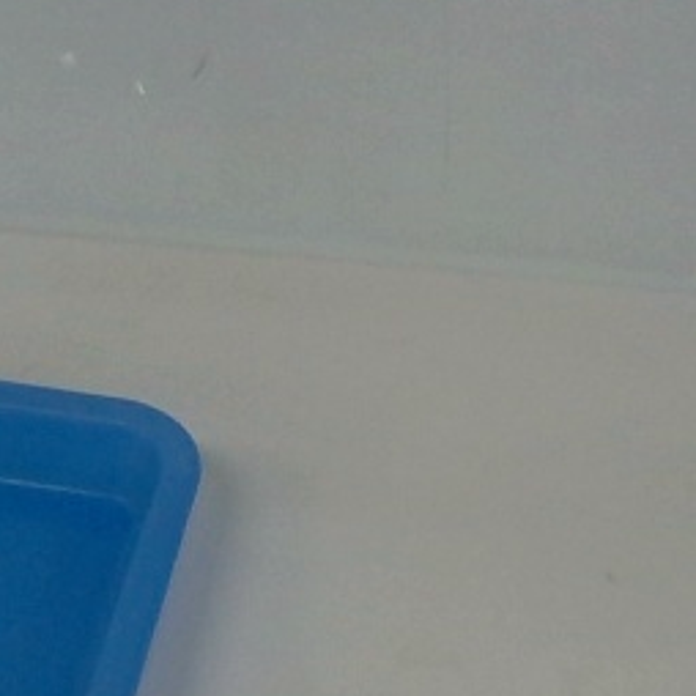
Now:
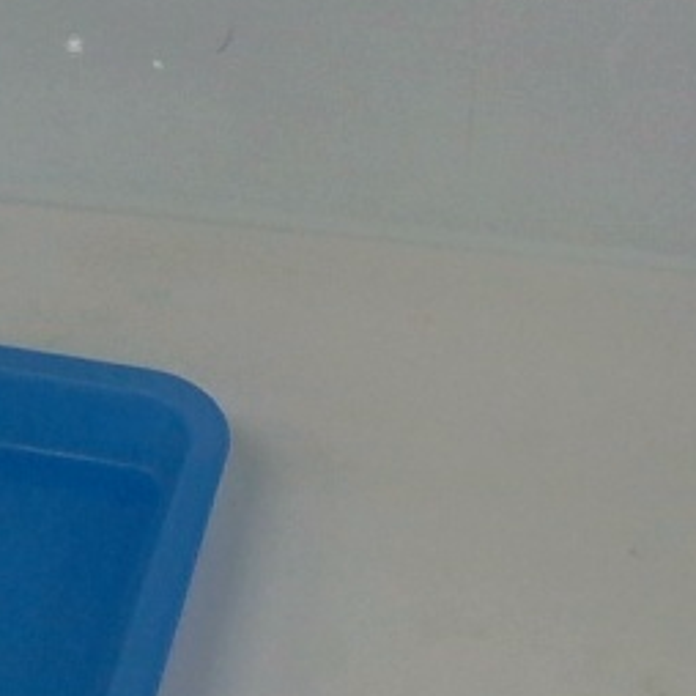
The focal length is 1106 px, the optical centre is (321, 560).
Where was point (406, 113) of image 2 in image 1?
[381, 135]
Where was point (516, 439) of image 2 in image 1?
[492, 462]
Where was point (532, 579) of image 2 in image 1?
[508, 604]
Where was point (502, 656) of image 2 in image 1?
[477, 683]
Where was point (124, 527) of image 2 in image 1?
[96, 558]
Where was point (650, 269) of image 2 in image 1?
[628, 287]
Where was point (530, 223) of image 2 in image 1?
[507, 242]
